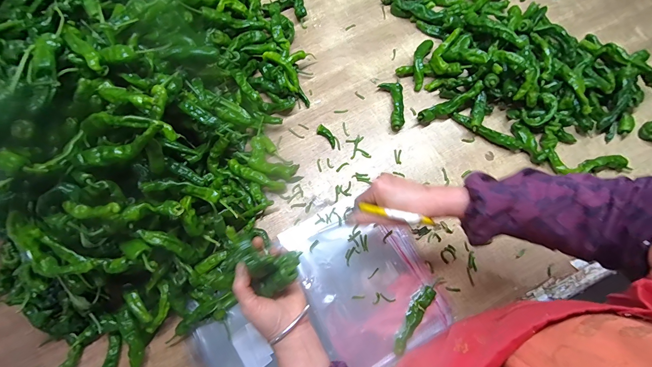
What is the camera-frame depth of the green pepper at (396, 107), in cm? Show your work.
Edges: (383, 82), (399, 130)
Real size parallel to the image plane ≈ 10.3 cm
Apparent size = √((399 - 383)² + (130 - 82)²) = 51 px
Focal length ≈ 290 px
Distance = focal length · real size / apparent size = 290 · 10.3 / 51 = 58.6 cm
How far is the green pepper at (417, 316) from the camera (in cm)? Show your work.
Edges: (439, 278), (395, 354)
Real size parallel to the image plane ≈ 14.7 cm
Apparent size = √((439 - 395)² + (354 - 278)²) = 88 px
Distance = focal length · real size / apparent size = 290 · 14.7 / 88 = 48.4 cm
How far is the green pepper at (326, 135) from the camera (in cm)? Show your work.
Edges: (317, 126), (335, 144)
Real size parallel to the image plane ≈ 5.1 cm
Apparent size = √((335 - 317)² + (144 - 126)²) = 25 px
Distance = focal length · real size / apparent size = 290 · 5.1 / 25 = 59.2 cm
